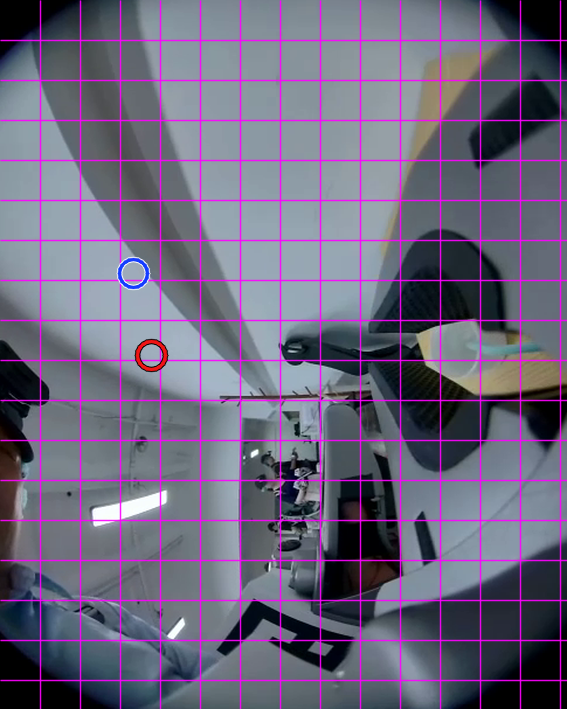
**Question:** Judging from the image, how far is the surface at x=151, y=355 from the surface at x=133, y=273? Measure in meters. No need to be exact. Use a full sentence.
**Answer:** Going straight from the surface at x=151, y=355 to the surface at x=133, y=273 covers 0.8m.

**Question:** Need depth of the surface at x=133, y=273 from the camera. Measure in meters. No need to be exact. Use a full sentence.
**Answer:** The estimated depth of the surface at x=133, y=273 from the camera is 0.4m.

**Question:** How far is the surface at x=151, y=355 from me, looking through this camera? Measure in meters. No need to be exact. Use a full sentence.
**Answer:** The camera sees the surface at x=151, y=355 at a depth of 1.0m.

